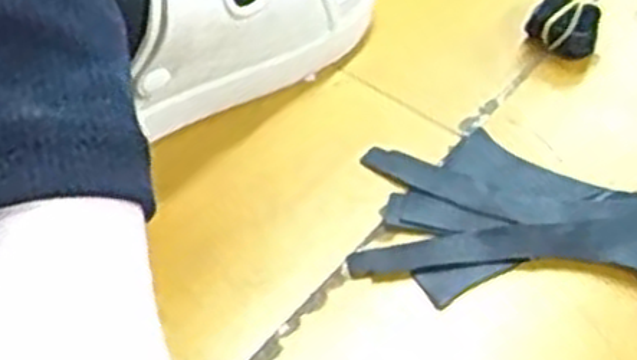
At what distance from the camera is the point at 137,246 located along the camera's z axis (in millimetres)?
224

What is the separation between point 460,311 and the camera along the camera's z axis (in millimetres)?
490

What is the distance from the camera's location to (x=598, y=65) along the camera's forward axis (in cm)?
59.4

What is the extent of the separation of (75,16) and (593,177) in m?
0.365

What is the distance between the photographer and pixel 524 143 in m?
0.556

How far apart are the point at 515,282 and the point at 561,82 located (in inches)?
5.63

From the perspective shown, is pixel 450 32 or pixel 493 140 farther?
pixel 450 32

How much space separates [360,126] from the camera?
0.569 m

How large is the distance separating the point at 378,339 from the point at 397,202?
8.1 centimetres

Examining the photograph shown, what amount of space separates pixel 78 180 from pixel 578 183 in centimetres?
36.1

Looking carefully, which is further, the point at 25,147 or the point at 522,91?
the point at 522,91

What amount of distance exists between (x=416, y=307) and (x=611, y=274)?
9.6 centimetres

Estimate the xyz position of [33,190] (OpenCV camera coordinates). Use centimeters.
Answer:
(-5.8, 0.2, 21.1)

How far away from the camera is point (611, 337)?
0.478 m

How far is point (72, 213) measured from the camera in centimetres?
21.4

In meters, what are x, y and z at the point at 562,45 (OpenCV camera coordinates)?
(0.137, -0.075, 0.582)

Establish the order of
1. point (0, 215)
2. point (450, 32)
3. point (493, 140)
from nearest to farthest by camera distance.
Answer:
1. point (0, 215)
2. point (493, 140)
3. point (450, 32)

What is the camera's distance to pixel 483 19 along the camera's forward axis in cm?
62.1

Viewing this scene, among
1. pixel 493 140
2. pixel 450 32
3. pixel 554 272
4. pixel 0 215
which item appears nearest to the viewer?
pixel 0 215

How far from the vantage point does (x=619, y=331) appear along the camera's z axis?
479mm

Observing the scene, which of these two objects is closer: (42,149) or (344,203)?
(42,149)

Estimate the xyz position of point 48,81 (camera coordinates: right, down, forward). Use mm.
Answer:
(-58, -21, 224)

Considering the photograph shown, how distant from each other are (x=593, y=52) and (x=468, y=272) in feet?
0.547
